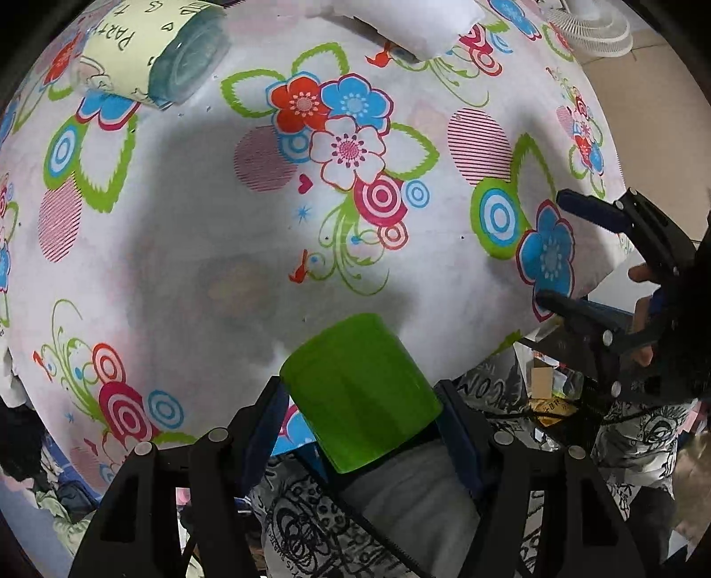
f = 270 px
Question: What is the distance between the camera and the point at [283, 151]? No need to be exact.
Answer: About 5 inches

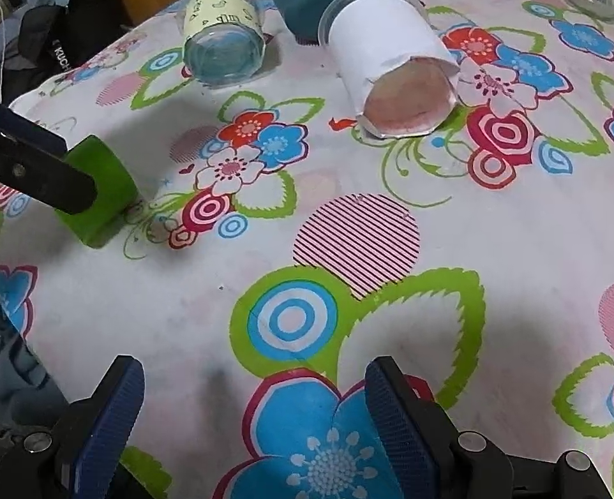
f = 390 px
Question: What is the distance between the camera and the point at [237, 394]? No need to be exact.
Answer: About 6 inches

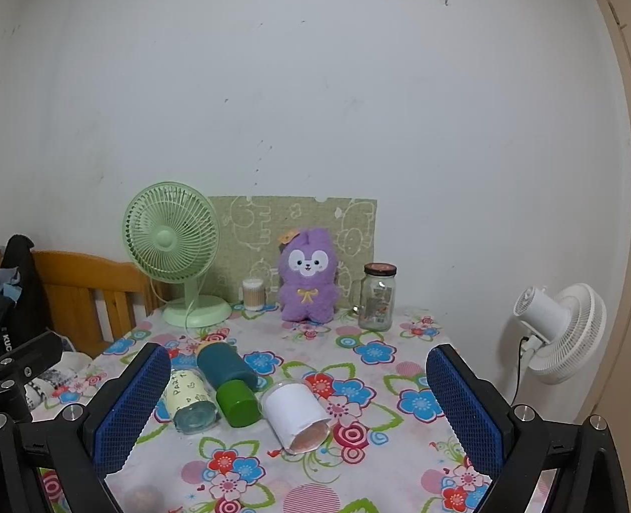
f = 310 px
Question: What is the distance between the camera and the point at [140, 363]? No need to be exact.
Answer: About 3 inches

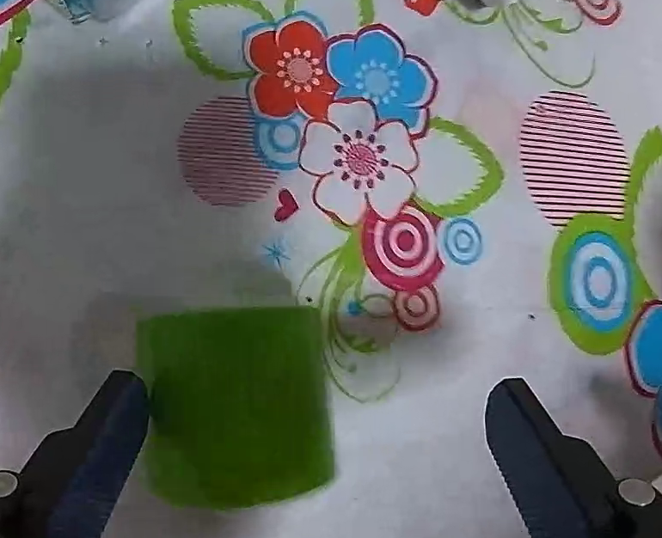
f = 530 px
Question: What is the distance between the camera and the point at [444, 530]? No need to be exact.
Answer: About 7 inches

